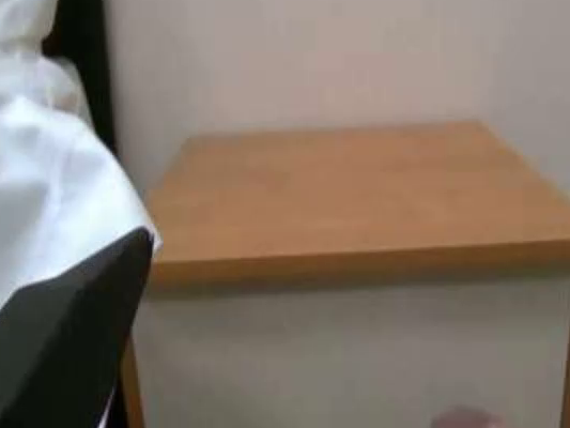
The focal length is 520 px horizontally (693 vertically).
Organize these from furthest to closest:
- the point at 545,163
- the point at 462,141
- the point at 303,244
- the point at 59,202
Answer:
the point at 545,163, the point at 462,141, the point at 303,244, the point at 59,202

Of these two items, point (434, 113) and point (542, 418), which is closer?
point (542, 418)

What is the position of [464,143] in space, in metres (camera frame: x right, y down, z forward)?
(0.210, -0.061, 0.596)

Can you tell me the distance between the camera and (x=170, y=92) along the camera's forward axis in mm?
703

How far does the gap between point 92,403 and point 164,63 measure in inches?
24.99

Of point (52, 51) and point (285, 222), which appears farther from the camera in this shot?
point (52, 51)

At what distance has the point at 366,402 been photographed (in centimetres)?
42.8

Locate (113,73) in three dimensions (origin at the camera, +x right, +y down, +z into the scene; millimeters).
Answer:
(-222, -138, 701)

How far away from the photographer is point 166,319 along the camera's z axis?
0.415 m

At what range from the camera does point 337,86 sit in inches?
27.25

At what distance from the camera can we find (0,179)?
163 mm

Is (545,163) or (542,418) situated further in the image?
(545,163)

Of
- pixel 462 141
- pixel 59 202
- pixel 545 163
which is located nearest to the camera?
pixel 59 202

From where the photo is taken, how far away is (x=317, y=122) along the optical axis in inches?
27.61

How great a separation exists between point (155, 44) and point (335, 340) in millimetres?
419

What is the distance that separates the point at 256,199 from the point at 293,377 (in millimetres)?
127

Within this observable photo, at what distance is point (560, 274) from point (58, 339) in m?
0.399

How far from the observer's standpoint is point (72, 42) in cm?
64.9

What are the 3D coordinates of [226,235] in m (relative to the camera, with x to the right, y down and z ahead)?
(-0.046, 0.013, 0.418)

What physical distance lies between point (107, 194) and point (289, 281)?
24.8 centimetres

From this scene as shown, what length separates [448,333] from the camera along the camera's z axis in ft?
1.345

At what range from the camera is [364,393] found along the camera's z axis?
42.6cm
